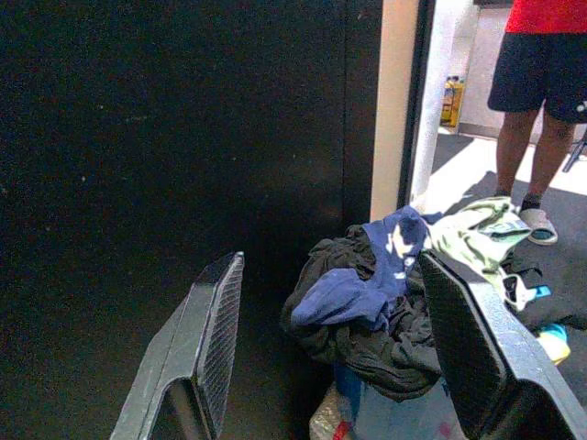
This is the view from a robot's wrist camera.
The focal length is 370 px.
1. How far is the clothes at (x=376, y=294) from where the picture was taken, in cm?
41.5 cm
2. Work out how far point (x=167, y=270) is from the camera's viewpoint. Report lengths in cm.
36.9 cm
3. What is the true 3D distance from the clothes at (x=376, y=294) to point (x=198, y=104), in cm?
27.1 cm
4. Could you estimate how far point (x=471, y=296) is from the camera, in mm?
83 mm
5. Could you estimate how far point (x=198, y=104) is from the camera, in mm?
339 mm
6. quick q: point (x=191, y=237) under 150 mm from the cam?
no
